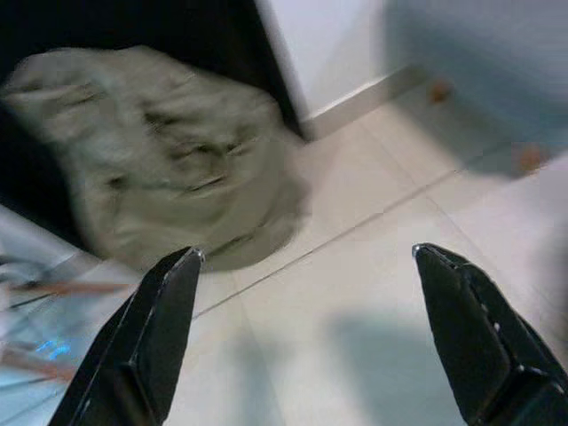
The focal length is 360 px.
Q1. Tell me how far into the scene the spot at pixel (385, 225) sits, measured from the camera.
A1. Maybe 0.901 m.

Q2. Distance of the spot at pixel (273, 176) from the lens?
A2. It's 0.817 m away.

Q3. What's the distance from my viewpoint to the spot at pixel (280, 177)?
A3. Depth: 0.838 m.

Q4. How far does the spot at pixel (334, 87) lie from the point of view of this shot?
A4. Looks like 1.015 m.

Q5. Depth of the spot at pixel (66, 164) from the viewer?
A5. About 0.937 m.

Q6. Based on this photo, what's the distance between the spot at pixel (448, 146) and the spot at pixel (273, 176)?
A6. About 0.496 m apart.

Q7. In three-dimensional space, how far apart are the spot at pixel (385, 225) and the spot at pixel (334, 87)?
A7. approx 0.417 m

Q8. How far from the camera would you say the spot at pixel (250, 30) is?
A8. Approximately 0.872 m.

